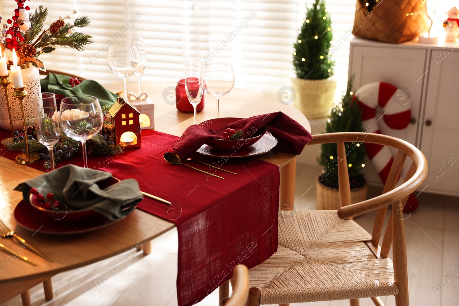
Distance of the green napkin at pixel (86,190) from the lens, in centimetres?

Close to 150.1 centimetres.

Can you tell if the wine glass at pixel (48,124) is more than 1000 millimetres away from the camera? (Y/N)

Y

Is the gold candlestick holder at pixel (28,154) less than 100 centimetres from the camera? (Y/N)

N

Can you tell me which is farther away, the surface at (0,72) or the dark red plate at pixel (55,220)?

The farther one is the surface at (0,72).

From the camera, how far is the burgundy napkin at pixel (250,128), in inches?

Somewhere near 73.3 inches.

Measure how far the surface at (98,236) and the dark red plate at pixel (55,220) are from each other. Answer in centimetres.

It's about 10.7 centimetres.

